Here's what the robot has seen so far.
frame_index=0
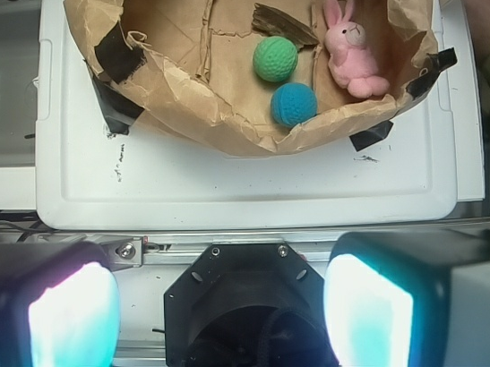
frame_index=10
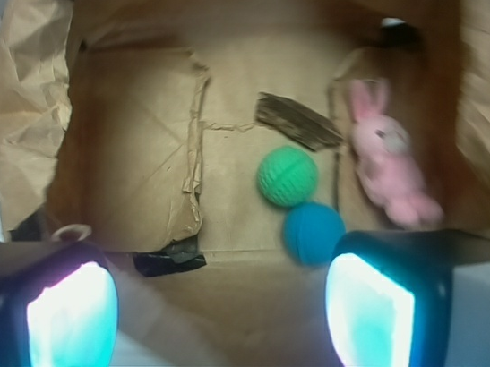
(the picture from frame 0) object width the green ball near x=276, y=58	3.9 centimeters.
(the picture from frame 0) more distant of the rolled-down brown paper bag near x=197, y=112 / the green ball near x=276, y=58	The green ball.
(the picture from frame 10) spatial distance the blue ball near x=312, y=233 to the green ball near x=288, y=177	3.9 centimeters.
